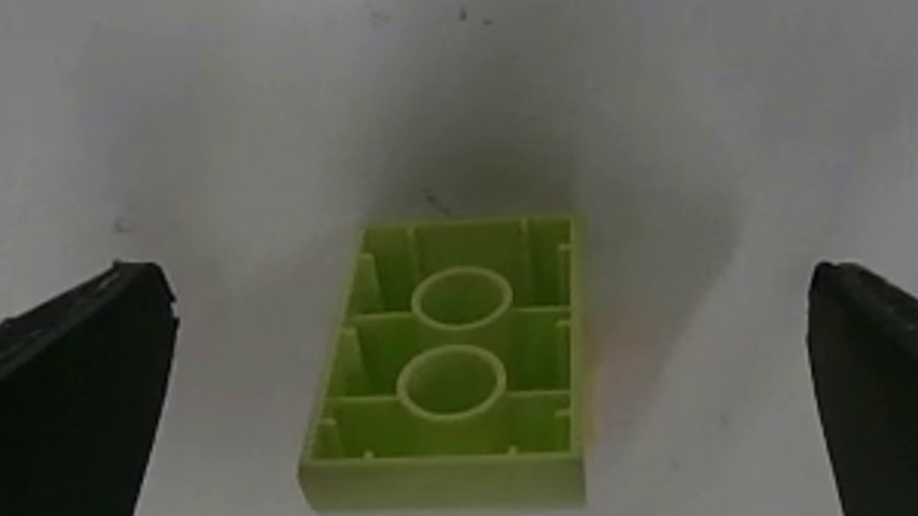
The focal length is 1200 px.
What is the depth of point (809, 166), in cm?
16.2
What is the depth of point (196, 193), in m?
0.167
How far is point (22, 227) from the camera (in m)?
0.171
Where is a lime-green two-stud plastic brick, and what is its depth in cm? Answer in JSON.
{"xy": [452, 386], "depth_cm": 14.6}
